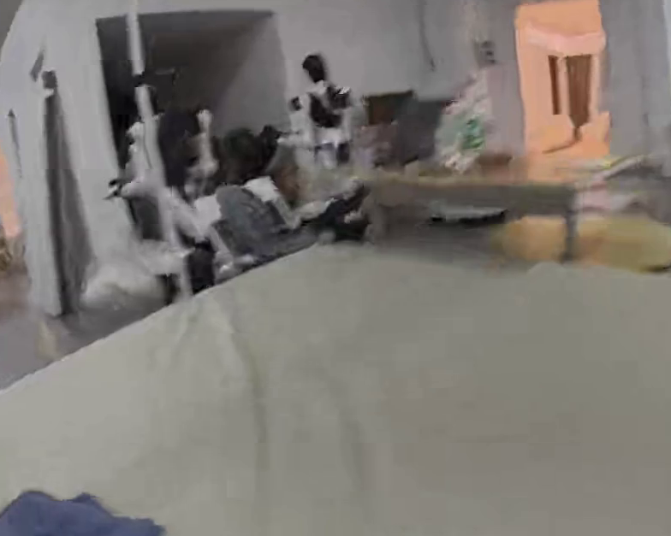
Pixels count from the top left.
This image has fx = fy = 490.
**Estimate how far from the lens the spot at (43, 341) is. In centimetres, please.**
around 330.4 cm

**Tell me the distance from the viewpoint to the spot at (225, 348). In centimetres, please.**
around 79.3 cm

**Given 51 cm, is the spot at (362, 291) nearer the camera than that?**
no

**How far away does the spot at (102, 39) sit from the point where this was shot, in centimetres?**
around 371.7 cm

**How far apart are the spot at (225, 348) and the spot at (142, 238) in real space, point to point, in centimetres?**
around 338.9 cm

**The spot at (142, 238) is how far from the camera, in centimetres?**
around 385.2 cm

